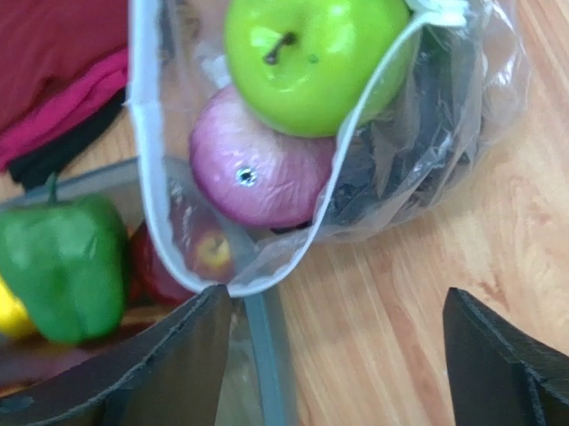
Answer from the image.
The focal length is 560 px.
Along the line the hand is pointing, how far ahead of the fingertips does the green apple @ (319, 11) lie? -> 121mm
